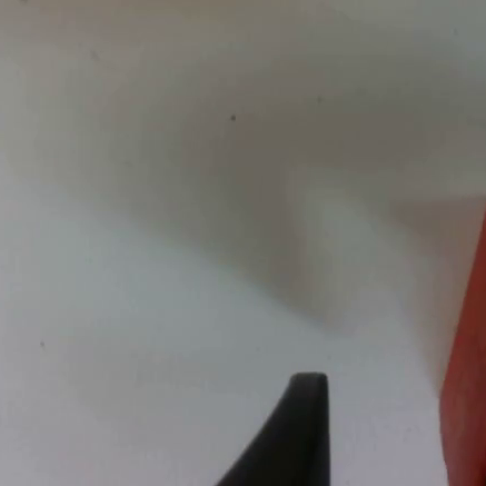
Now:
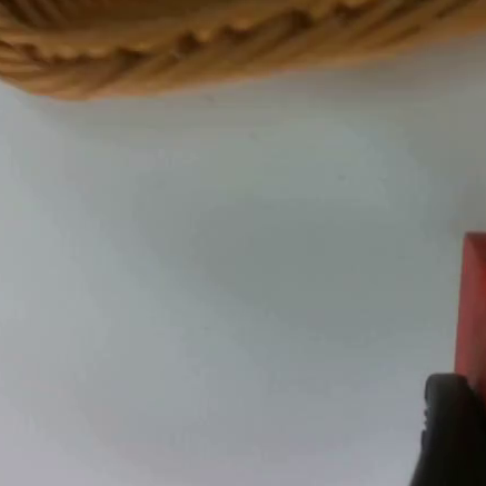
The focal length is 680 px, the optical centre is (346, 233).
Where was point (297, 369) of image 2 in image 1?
[197, 391]
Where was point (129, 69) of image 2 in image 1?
out of view
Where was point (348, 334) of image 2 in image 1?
[266, 341]
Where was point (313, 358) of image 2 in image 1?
[218, 375]
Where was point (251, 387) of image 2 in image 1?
[136, 416]
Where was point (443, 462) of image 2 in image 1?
on the gripper
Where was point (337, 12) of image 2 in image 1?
out of view
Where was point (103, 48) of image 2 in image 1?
out of view
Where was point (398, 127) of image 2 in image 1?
[326, 47]
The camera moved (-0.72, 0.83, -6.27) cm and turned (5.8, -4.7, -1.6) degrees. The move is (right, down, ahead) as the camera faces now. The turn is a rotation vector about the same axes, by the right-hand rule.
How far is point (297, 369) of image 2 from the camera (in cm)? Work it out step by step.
In image 1: (197, 391)
Lens distortion: small
With the camera's turn undone = (197, 391) rotated by (-5.8, 4.7, 1.6) degrees = (246, 459)
Parallax in y = 459 - 369 = 90 px
Pixels from centre = 459 - 233 = 226 px
Depth = (focal length * move down - pixels from centre * move ahead) / parallax = (680 * 0.83 - 226 * (-6.27)) / 90 = (564.4 - (-1417.02)) / 90 = 1981.42 / 90 = 22.0 cm
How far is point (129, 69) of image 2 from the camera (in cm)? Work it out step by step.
In image 1: out of view, so can't triangulate
Depth by eye ≈ 14.9 cm
